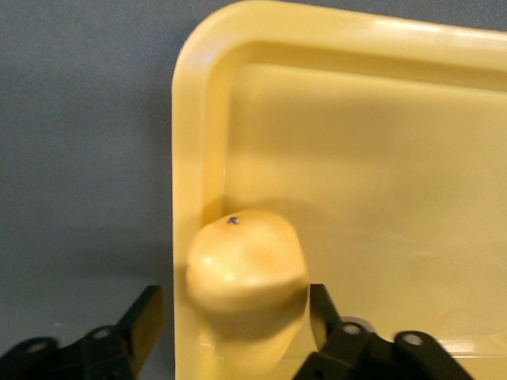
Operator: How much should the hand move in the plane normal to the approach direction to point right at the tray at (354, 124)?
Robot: 6.3 centimeters to the right / 9.9 centimeters up
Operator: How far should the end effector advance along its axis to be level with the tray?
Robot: 0.8 centimeters
